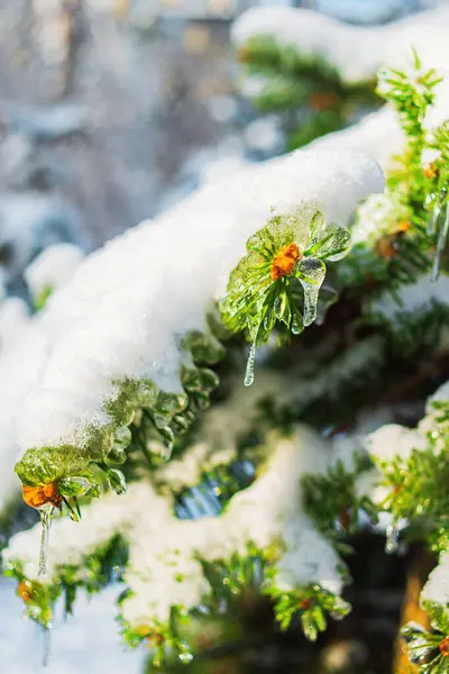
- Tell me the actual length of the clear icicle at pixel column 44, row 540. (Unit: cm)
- roughly 2.0 centimeters
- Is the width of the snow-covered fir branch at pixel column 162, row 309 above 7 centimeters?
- no
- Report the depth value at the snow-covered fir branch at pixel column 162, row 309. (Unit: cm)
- roughly 29.0 centimeters
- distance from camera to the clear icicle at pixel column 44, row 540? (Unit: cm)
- roughly 28.0 centimeters
